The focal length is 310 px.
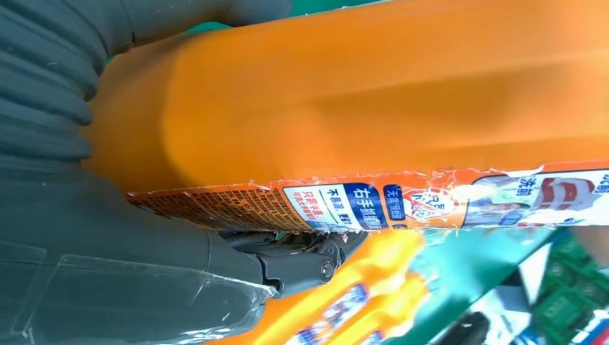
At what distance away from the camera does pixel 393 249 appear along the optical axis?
1.063 feet

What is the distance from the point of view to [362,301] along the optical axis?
0.33 metres

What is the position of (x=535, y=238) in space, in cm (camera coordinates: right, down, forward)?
(49.0, 13.2, 64.6)

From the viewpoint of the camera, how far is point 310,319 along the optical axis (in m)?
0.30

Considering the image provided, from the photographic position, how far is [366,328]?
0.37 meters

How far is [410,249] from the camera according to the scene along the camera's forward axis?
0.34m

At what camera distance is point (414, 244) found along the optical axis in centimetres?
34.1

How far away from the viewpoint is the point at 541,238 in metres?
0.66

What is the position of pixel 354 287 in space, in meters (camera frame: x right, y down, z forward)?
(0.052, 0.113, 0.313)

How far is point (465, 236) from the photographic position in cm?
49.5
